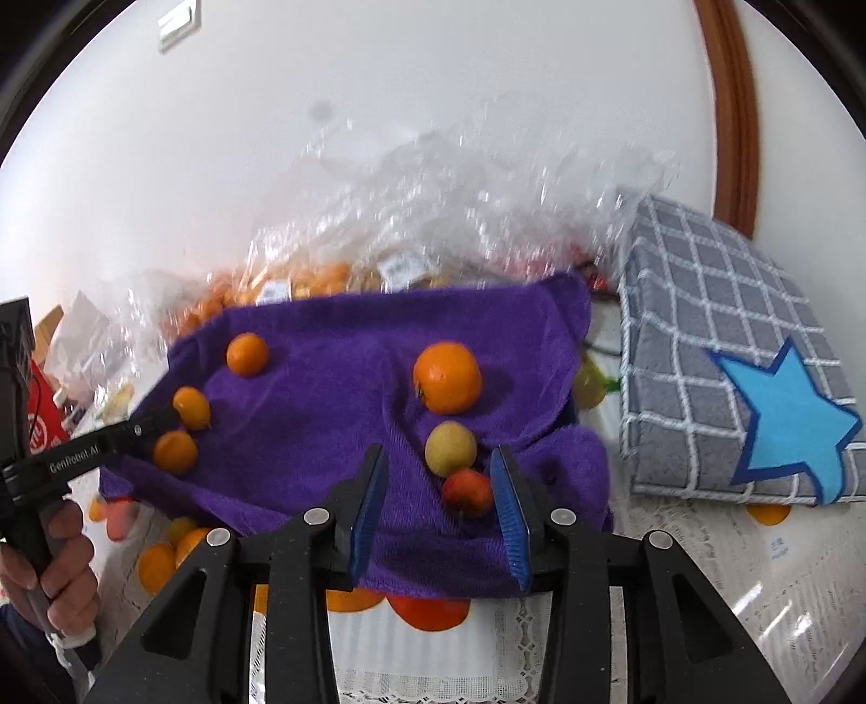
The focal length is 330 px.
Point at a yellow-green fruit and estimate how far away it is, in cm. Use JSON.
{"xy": [449, 450], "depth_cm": 15.9}
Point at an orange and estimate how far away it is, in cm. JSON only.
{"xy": [446, 375], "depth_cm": 18.3}
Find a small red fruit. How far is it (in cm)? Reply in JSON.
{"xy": [467, 495], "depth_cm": 13.6}
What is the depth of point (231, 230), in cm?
40.3
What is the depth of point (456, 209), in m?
0.319
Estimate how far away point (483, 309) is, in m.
0.258
